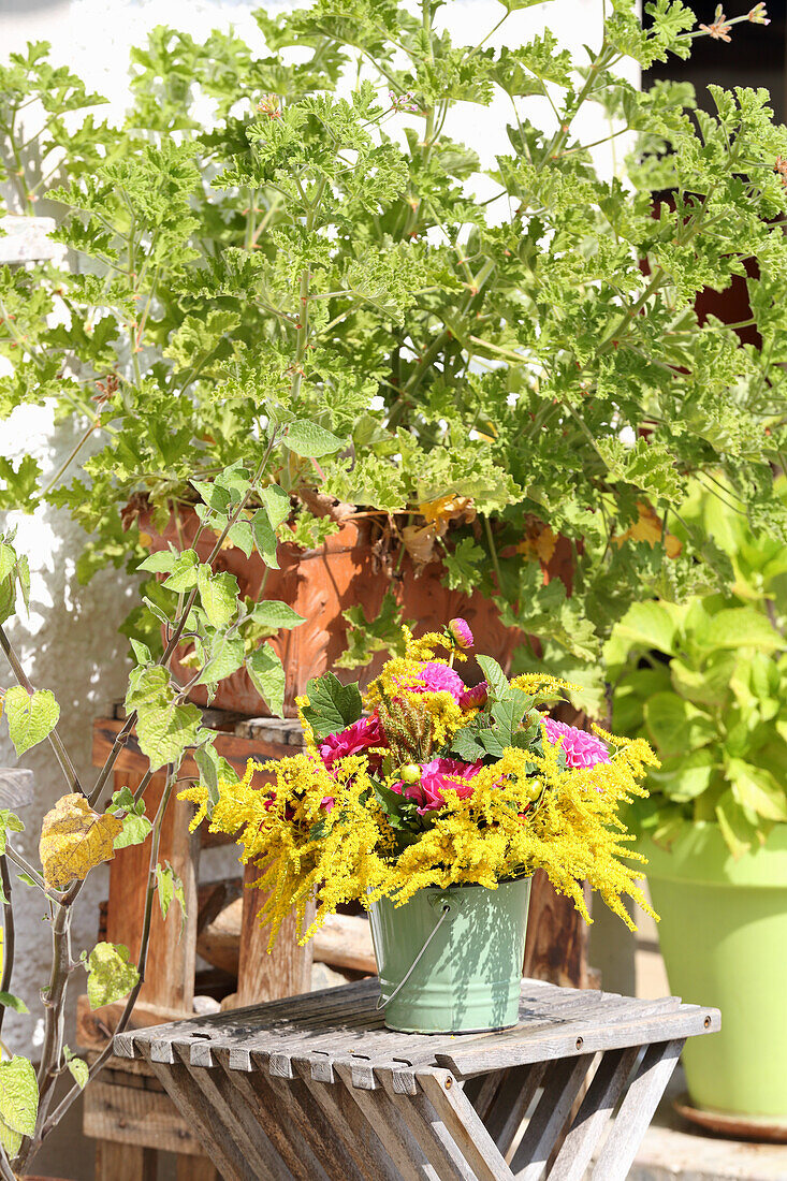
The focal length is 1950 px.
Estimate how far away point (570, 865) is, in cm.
150.4
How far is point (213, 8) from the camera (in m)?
2.161
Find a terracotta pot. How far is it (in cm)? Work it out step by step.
Pixel: (328, 601)
Endpoints: (150, 548), (519, 629)
Apparent span = sqrt((519 - 150)^2 + (629 - 548)^2) = 378 px
Real span: about 36.3 cm
Distance = focal length * real span / apparent span = 1950 * 36.3 / 378 = 187.3 cm
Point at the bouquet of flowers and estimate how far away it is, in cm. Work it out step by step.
Pixel: (434, 789)
Endpoints: (183, 796), (657, 764)
Apparent span = sqrt((657 - 183)^2 + (796 - 764)^2) = 475 px
Real span: about 37.5 cm
Distance = focal length * real span / apparent span = 1950 * 37.5 / 475 = 153.9 cm
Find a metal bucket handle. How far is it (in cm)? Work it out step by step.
Pixel: (416, 959)
Endpoints: (378, 1011), (449, 906)
Apparent span = sqrt((449 - 378)^2 + (1011 - 906)^2) = 127 px
Real span: about 9.9 cm
Distance = focal length * real span / apparent span = 1950 * 9.9 / 127 = 152.0 cm
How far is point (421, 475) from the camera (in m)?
1.745
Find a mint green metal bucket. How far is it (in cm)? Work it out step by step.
Pixel: (451, 958)
Endpoints: (384, 1012), (529, 895)
Apparent span = sqrt((529 - 384)^2 + (1012 - 895)^2) = 186 px
Real span: about 14.7 cm
Distance = focal length * real span / apparent span = 1950 * 14.7 / 186 = 154.1 cm
